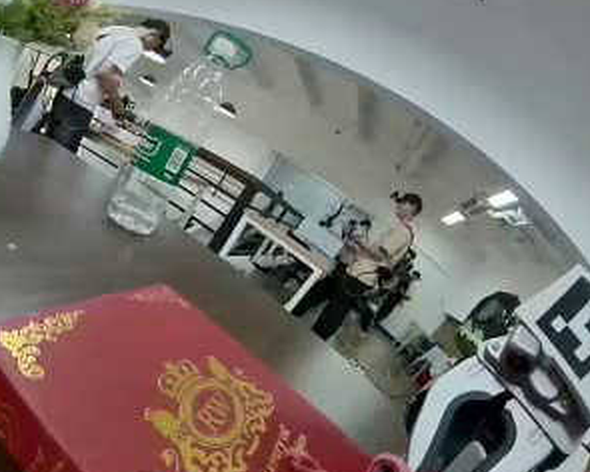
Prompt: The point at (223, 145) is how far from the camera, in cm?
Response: about 528.1 cm

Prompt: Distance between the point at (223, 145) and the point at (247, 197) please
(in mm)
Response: about 2976 mm

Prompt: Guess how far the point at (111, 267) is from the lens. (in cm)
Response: about 30.0 cm

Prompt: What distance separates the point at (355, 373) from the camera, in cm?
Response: about 55.8 cm

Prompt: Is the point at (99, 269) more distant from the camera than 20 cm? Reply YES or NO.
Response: YES

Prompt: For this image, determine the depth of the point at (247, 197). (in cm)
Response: about 268.7 cm

